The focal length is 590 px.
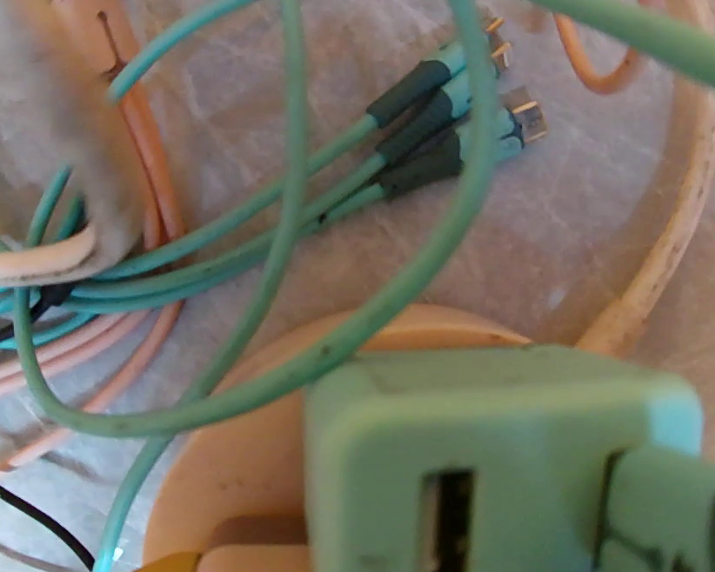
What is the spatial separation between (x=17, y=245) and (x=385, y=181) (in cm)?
8.7

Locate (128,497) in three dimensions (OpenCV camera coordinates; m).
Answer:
(-0.052, 0.050, 0.122)

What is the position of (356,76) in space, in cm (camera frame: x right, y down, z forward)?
(0.1, -4.5, 12.2)

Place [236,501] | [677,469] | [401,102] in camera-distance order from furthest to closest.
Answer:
1. [401,102]
2. [236,501]
3. [677,469]

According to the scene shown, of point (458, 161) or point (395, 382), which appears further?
point (458, 161)

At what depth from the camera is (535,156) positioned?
124 mm

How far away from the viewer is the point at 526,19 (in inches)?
4.79

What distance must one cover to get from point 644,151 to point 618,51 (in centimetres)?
2.5

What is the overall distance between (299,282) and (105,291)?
0.135ft

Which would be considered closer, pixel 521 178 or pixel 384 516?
pixel 384 516

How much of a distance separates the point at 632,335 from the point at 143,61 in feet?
0.405

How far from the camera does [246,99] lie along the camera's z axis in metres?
0.121

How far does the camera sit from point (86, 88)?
103 millimetres

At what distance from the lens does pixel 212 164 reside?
0.401 ft

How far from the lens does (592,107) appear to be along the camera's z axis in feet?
0.404

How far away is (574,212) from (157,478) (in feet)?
0.373

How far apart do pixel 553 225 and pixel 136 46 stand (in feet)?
0.319

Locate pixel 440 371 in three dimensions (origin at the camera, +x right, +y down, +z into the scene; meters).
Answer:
(0.009, 0.010, 0.065)

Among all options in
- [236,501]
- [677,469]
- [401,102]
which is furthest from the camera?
[401,102]

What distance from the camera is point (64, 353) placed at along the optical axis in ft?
0.393

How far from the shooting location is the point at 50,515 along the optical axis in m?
0.126

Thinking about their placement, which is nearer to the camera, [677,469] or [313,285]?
[677,469]

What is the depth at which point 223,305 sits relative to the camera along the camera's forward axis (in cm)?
12.4
